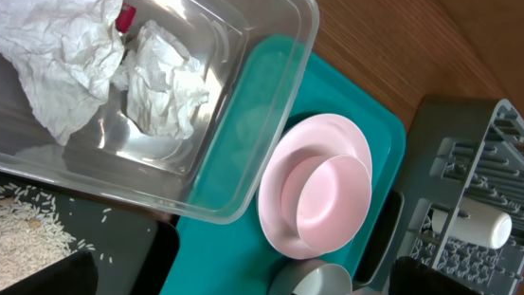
L/R offset to the teal tray located at <227, 263> from the tips? In cm, please. 1.9 cm left.
Find the left/right offset of the pink plate located at <326, 135> relative to the tips of the gripper. In cm, please. 10.4 cm right.
how far ahead of the gripper tips is the teal tray located at <227, 263> along its axis
In cm, please. 19.9 cm.
Along the approach direction, how far must the gripper still advance to reach the pink plate located at <326, 135>? In cm, please. 29.4 cm.
